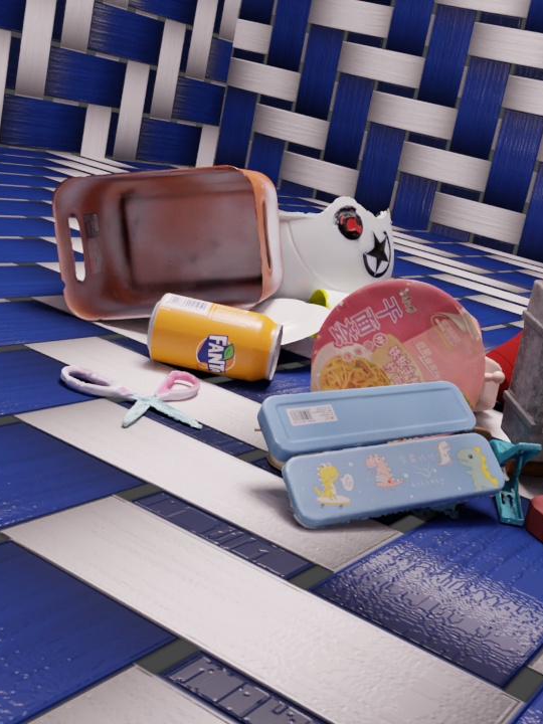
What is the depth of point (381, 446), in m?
0.792
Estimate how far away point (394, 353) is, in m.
0.935
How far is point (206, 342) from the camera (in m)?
1.019
